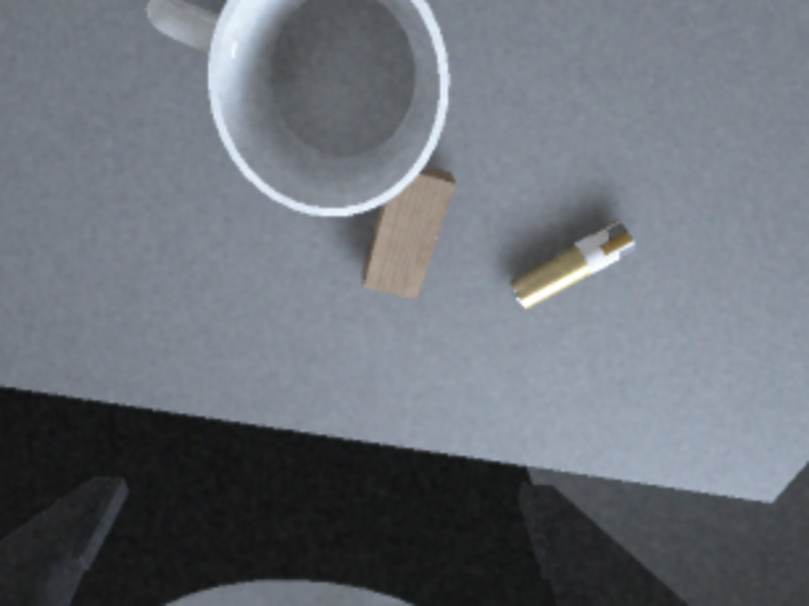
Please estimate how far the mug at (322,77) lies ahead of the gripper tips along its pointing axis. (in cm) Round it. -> approx. 21 cm
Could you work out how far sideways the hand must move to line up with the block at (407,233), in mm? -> right 35 mm
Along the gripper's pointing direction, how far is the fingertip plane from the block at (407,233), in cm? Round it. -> approx. 19 cm
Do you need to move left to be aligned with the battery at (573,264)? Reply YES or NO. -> NO
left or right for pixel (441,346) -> right
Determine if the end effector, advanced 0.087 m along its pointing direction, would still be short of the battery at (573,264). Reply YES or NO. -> YES
